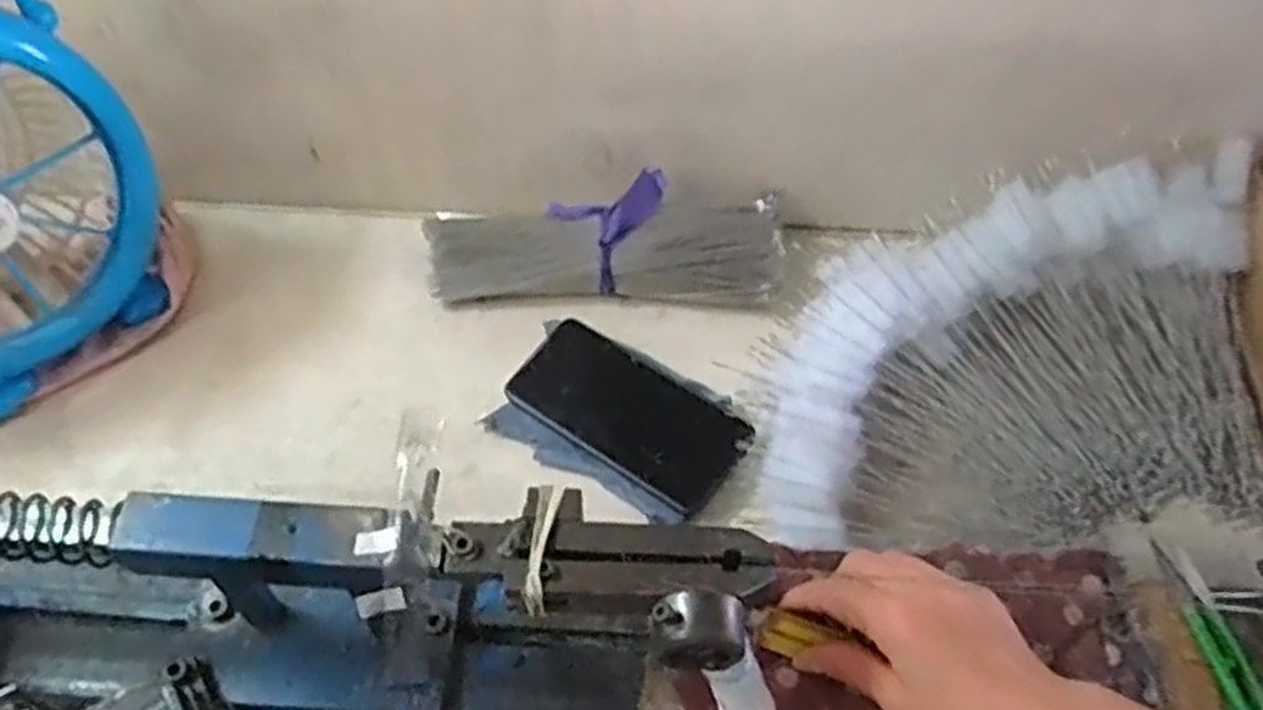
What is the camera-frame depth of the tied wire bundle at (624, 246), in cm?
64.9
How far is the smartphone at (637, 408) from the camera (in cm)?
59.6
